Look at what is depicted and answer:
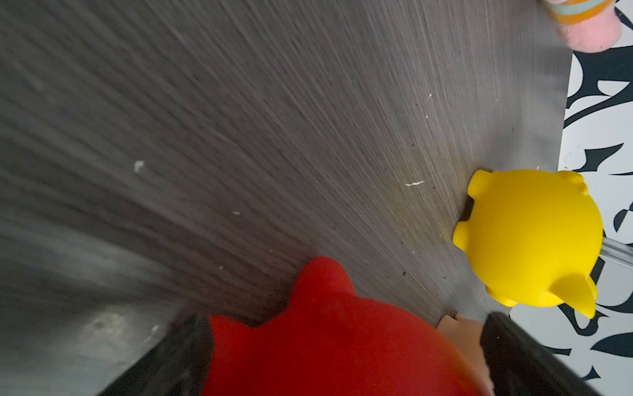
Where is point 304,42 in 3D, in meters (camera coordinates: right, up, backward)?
(-0.004, 0.056, -0.104)

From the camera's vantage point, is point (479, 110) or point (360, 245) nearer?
point (360, 245)

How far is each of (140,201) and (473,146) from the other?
243 millimetres

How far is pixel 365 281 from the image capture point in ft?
0.63

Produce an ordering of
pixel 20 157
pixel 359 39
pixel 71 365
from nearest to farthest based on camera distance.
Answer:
pixel 20 157 < pixel 71 365 < pixel 359 39

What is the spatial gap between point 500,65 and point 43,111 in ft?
0.91

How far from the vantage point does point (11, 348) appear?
3.42 inches

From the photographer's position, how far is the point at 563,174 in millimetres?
222

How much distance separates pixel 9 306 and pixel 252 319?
0.08 metres

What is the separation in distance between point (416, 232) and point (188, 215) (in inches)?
6.72

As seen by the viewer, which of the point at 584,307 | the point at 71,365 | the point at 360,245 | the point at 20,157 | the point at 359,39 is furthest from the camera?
the point at 584,307

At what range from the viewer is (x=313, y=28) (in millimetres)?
105

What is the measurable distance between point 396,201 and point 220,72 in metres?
0.13

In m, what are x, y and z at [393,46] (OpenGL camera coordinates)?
(0.039, 0.071, -0.134)

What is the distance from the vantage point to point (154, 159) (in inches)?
3.52

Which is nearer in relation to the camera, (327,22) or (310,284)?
(327,22)

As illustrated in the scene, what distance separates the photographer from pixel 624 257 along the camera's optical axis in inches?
25.14

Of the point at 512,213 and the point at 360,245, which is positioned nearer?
the point at 360,245

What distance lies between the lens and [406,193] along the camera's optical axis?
0.623 ft

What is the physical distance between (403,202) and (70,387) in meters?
0.17

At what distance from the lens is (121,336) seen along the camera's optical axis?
4.10 inches

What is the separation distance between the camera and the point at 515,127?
0.29m

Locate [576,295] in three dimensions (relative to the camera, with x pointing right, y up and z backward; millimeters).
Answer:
(193, -68, -201)
